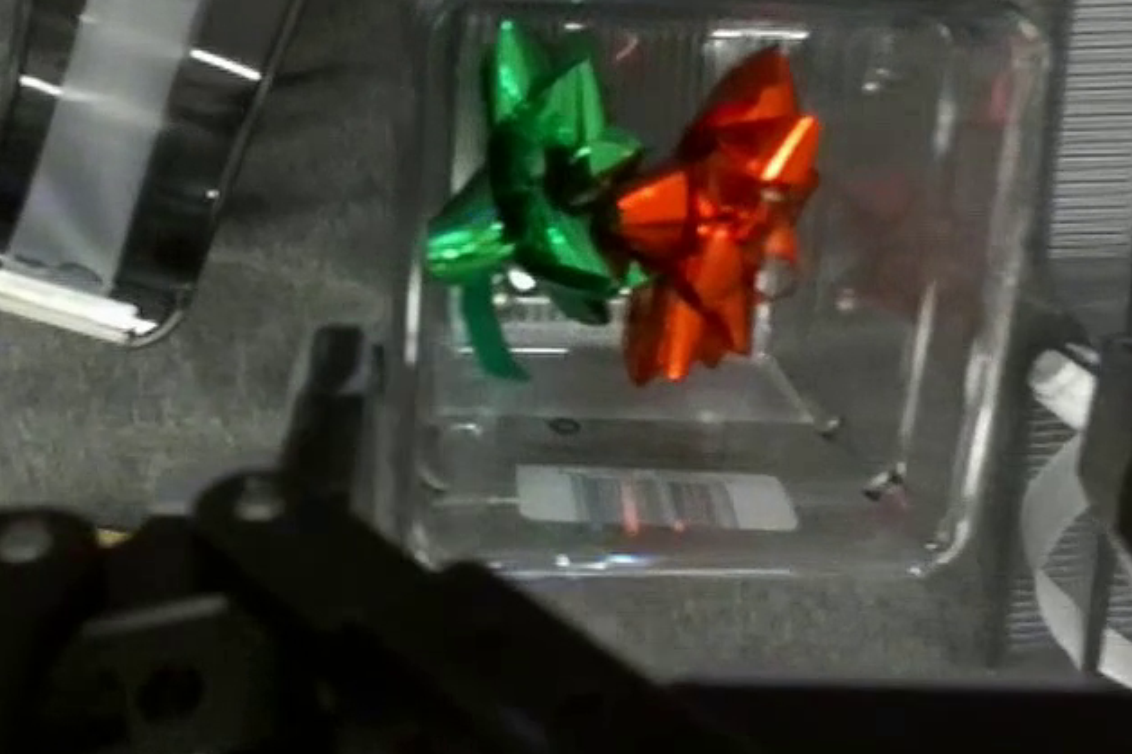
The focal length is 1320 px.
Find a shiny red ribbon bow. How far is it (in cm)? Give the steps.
Position in the image: (705, 215)
Endpoints: (631, 378), (787, 65)
Span in the image = √((787 − 631)² + (378 − 65)²) = 350 px
Physical span ≈ 6.6 cm
Distance from the camera = focal length × physical span / span in the image = 1320 × 6.6 / 350 = 24.9 cm
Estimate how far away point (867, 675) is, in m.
0.356
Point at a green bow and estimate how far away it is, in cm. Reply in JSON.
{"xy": [521, 215], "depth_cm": 23.0}
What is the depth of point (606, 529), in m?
0.242
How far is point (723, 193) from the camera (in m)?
0.237
